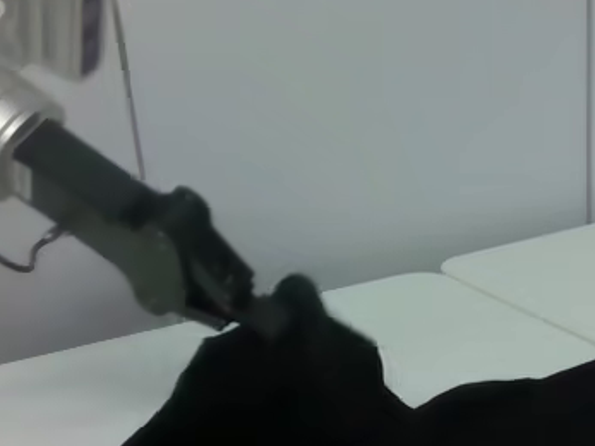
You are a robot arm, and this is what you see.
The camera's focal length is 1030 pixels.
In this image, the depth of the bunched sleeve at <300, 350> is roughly 53.2cm.
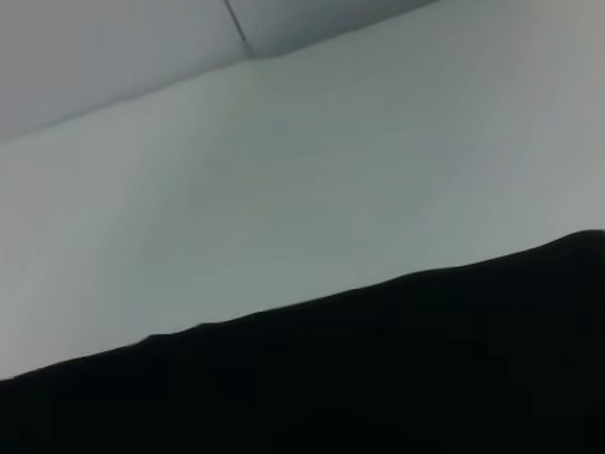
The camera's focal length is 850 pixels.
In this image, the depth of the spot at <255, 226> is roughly 59.8cm.
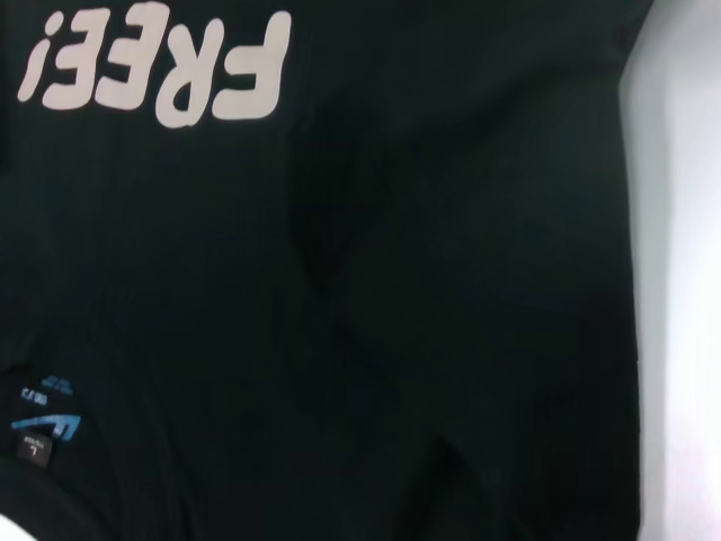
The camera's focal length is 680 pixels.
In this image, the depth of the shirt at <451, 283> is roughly 22.8cm.
